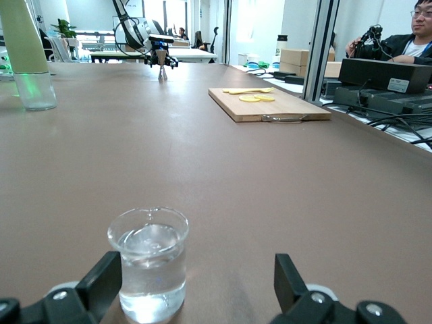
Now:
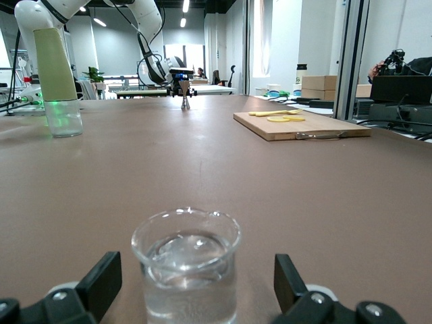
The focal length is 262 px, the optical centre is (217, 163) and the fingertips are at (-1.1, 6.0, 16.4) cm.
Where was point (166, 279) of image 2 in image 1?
[133, 260]
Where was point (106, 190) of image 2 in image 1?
[83, 172]
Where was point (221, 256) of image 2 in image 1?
[174, 244]
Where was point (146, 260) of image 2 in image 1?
[119, 248]
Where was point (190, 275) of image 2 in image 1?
[151, 258]
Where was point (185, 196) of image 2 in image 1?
[155, 179]
